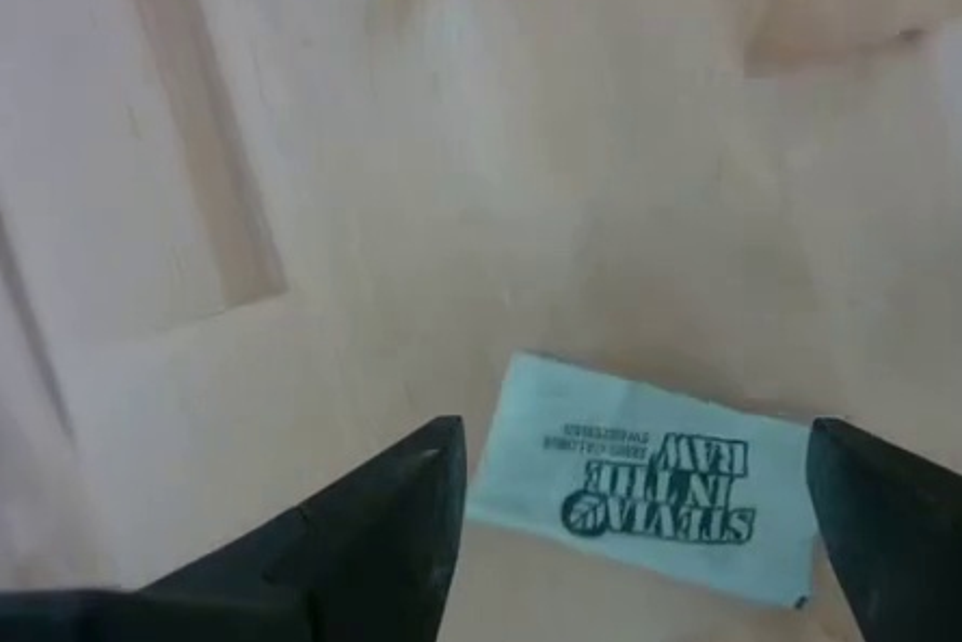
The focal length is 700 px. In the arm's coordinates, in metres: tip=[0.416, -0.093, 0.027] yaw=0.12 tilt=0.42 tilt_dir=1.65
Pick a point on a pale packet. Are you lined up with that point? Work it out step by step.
Pale packet: pixel (649, 480)
Going straight down, the gripper lands at: (635, 443)
Error right in the picture ≈ 0.002 m
Error up in the picture ≈ -0.006 m
Picture right, in the arm's axes = (cos(yaw), sin(yaw)) = (cos(0.12), sin(0.12)) = (0.993, 0.120)
Picture up, in the arm's axes = (-sin(yaw), cos(yaw)) = (-0.120, 0.993)
Move = error right × picture right + error up × picture up = 0.002 × (0.993, 0.120) + (-0.006) × (-0.120, 0.993) = (0.003, -0.006) m
New position = tip + move = (0.416, -0.093) + (0.003, -0.006) = (0.419, -0.099) m
Distance to move = √(0.003² + (-0.006)²) = 0.007 m
Lined up (within 0.02 m)? 0.007 < 0.02, so yes
